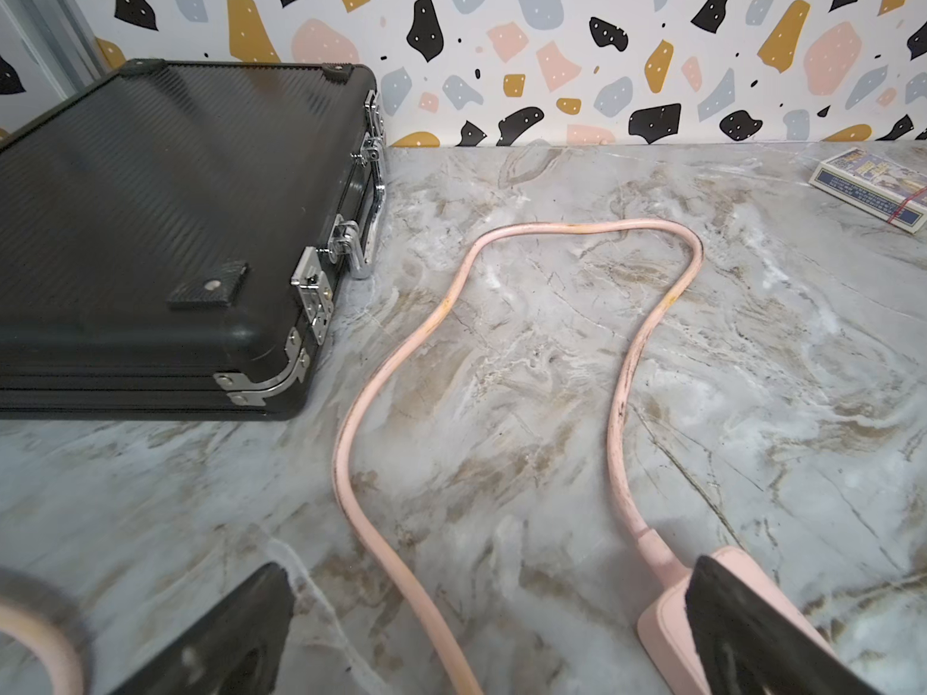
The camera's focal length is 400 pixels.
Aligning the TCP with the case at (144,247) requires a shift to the left.
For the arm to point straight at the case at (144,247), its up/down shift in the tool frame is 1.8 inches up.
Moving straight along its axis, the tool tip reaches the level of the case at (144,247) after 4.7 inches.
